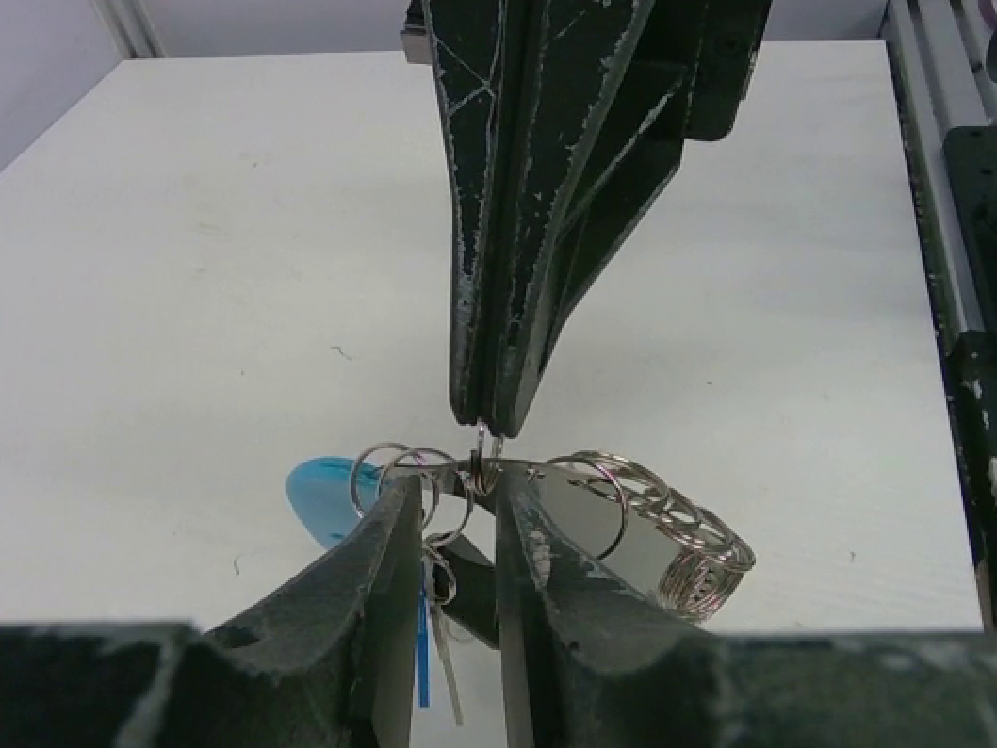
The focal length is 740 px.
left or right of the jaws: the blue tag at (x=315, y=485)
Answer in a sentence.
To grasp the blue tag at (x=315, y=485), the jaws have to slide left.
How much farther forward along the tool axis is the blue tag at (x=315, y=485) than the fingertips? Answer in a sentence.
Along where the gripper points, the separation between its tips and the blue tag at (x=315, y=485) is 2.3 cm.
